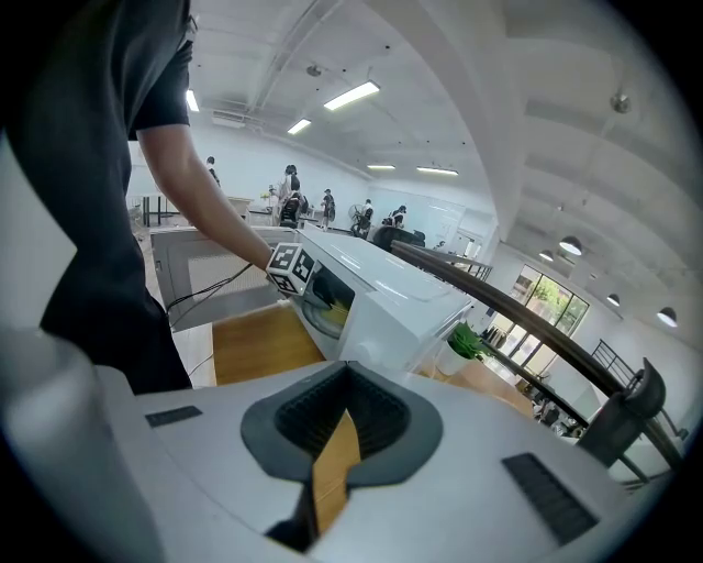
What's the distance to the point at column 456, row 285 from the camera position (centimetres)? 71.8 centimeters
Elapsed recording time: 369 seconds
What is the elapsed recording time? The elapsed recording time is 369 seconds.
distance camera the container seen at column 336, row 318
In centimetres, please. 44.5 centimeters
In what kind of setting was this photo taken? A large indoor room with white walls
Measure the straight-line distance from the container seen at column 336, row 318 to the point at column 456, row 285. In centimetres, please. 60.9 centimeters
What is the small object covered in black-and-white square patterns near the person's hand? A cube with printed markers
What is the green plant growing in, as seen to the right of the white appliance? The green plant is in a white pot.
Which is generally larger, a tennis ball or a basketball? A basketball is generally larger than a tennis ball.
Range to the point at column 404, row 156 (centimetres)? 445.3 centimeters
